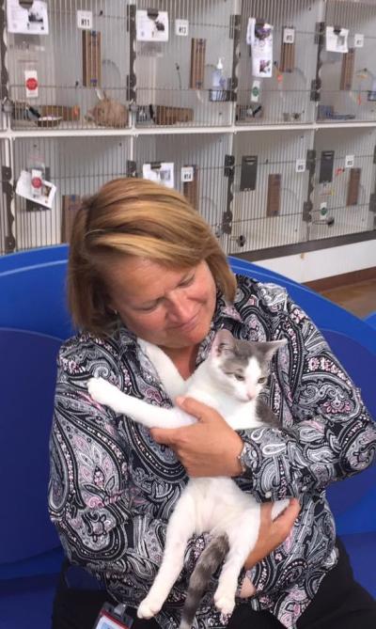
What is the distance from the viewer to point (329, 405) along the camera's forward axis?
1.12 meters

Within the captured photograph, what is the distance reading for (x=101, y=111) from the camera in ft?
10.0

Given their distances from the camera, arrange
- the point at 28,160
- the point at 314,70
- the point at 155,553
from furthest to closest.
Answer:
the point at 314,70
the point at 28,160
the point at 155,553

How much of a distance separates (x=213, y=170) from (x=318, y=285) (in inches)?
44.6

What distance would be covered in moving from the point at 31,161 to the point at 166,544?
2389 mm

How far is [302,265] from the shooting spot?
4141 mm

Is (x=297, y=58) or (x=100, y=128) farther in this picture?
(x=297, y=58)

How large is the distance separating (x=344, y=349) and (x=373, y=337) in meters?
0.11

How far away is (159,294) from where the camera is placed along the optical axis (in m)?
1.03

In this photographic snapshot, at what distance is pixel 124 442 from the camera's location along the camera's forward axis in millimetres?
1067

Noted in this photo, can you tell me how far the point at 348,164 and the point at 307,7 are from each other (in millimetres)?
976

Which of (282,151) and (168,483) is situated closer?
(168,483)

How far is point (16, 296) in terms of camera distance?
4.47ft

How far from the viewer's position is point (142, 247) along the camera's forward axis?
0.99 meters

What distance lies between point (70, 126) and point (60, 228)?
1.47 feet

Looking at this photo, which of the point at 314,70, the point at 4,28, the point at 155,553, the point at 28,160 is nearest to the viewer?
the point at 155,553

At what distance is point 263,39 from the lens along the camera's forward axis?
3.43 meters

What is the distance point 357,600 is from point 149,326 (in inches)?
22.7

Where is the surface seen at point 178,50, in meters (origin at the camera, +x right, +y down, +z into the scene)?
(-0.05, -1.26, 3.32)

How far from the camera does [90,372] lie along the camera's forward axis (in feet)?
3.53

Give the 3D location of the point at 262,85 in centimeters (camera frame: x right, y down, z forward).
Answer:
(40, -123, 376)

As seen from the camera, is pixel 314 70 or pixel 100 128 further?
pixel 314 70

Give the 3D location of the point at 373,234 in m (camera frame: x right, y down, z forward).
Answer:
(1.21, -0.52, 4.56)
